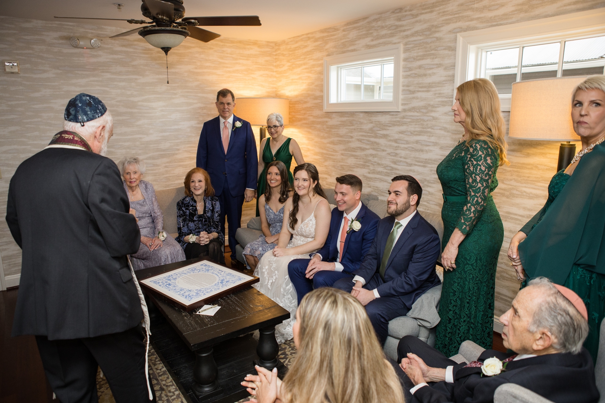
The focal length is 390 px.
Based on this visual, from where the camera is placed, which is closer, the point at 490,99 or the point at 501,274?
the point at 490,99

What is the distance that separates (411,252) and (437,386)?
40.6 inches

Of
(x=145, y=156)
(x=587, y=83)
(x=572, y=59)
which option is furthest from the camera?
(x=145, y=156)

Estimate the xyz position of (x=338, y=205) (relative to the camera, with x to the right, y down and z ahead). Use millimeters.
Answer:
(291, 34, 3166)

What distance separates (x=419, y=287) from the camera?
2604 millimetres

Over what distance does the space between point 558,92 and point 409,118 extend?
175 centimetres

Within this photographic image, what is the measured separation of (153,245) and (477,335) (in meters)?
2.79

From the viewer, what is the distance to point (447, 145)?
3.60 metres

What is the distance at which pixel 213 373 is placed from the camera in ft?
7.37

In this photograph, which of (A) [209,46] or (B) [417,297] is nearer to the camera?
(B) [417,297]

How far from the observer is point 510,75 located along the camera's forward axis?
10.7 ft

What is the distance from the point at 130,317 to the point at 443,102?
10.2ft

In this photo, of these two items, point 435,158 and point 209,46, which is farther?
point 209,46

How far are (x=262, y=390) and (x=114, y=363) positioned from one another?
0.78 metres

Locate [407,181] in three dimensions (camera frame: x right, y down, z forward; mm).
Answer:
(697, -132, 2607)

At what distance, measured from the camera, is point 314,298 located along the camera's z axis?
114 cm

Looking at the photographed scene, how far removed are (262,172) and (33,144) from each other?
2.44 meters

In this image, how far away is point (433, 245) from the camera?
2527 mm

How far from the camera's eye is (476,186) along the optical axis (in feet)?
7.32

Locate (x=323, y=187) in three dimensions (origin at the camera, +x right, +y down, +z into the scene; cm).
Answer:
(26, -17, 493)

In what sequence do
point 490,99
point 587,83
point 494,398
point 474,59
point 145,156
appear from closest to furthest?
point 494,398, point 587,83, point 490,99, point 474,59, point 145,156

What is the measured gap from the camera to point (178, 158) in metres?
5.10

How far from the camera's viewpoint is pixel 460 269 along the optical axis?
2355 mm
